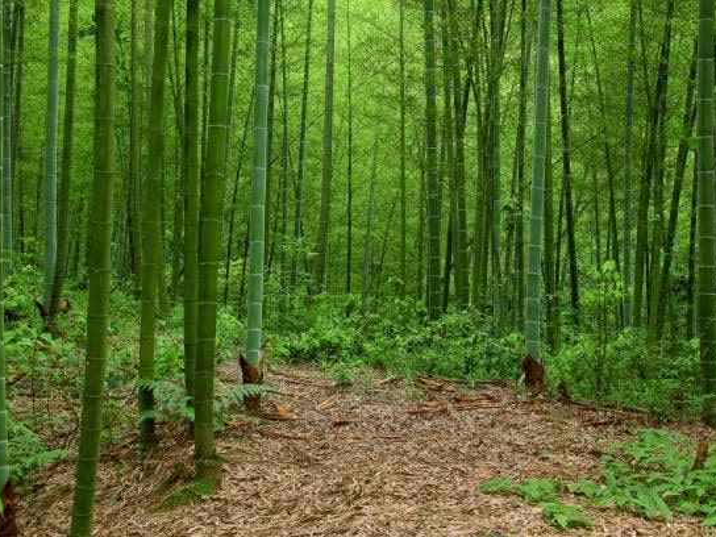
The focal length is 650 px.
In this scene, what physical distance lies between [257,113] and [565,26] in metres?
4.06

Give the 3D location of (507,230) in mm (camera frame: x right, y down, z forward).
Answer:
(1579, -396, 6856)

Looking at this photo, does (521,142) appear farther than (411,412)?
Yes

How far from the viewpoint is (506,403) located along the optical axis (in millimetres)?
4994

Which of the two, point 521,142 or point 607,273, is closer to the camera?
point 607,273

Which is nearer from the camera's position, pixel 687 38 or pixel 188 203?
pixel 188 203

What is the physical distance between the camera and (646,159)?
5921 mm

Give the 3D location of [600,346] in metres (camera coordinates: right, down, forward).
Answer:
(2.09, 0.68, 5.59)

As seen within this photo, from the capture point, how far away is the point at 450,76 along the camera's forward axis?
280 inches

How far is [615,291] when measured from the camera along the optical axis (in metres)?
5.29

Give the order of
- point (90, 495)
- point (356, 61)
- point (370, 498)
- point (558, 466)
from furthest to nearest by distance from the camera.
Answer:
1. point (356, 61)
2. point (558, 466)
3. point (370, 498)
4. point (90, 495)

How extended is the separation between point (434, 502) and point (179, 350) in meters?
2.46

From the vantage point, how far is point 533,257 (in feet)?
17.0

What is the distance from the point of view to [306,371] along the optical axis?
6303mm

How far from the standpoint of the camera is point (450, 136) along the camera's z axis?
24.1ft

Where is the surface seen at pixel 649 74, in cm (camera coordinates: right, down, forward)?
(327, -218, 727)

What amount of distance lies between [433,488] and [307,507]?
589mm

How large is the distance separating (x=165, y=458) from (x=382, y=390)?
2.38m

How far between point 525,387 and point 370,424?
1609 millimetres

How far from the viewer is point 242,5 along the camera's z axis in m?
8.22

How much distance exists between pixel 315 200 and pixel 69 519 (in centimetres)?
1280

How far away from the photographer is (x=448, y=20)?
6653 mm

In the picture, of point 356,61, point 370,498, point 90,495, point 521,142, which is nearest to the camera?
point 90,495
